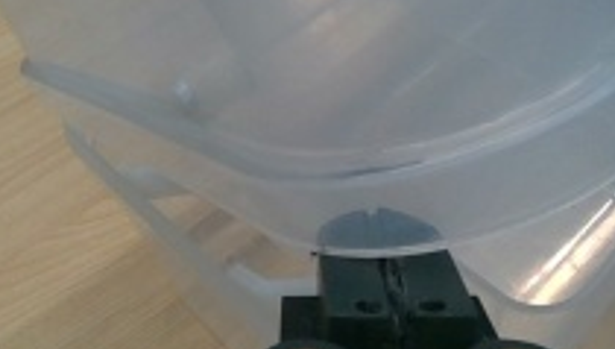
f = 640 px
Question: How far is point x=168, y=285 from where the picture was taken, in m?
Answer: 0.334 m from the camera.

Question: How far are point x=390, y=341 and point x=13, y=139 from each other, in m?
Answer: It comes to 0.389 m.

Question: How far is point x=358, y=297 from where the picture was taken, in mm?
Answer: Looks like 88 mm.

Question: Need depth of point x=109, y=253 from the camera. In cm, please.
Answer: 34.6 cm or so.

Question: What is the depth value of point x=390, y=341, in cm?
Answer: The depth is 8.3 cm.

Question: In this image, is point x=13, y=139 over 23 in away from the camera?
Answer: Nope

